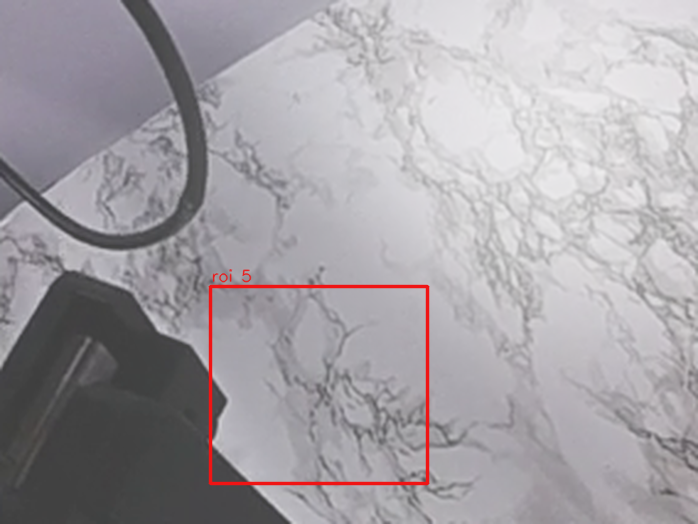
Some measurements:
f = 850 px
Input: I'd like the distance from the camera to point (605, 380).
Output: 39.5 cm
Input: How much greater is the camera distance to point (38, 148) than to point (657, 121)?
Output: 21.4 cm
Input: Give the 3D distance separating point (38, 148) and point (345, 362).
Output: 39.3 cm
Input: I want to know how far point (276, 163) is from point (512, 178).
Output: 16.8 cm
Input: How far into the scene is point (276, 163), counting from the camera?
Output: 57.7 cm
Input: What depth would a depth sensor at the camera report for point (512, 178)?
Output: 49.4 cm
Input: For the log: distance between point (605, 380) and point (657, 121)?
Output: 17.9 cm
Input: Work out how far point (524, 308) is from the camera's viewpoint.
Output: 43.6 cm
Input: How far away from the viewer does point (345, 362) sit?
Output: 45.5 cm
